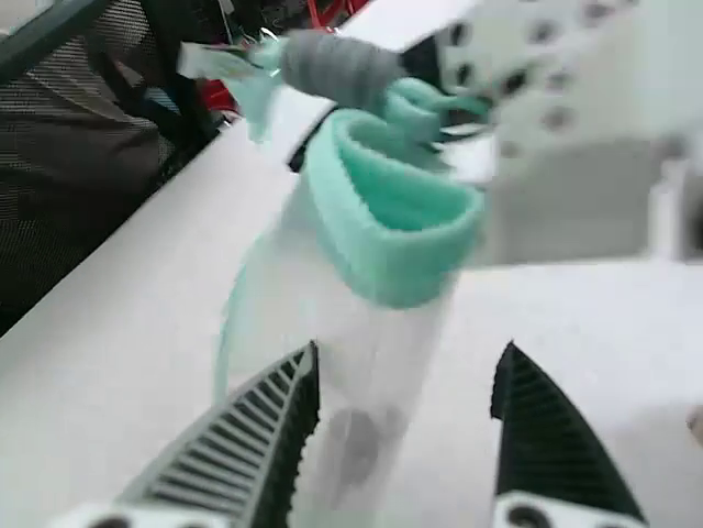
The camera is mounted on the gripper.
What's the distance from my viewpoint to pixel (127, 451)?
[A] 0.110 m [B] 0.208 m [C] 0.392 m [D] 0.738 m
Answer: [C] 0.392 m
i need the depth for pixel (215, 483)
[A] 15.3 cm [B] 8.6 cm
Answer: [B] 8.6 cm
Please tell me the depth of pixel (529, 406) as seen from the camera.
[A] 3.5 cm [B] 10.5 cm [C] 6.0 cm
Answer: [B] 10.5 cm
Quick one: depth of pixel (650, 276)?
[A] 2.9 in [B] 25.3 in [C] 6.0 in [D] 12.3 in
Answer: [D] 12.3 in
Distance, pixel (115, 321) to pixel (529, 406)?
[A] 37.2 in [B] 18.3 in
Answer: [B] 18.3 in
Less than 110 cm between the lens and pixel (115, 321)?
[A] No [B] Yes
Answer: [B] Yes
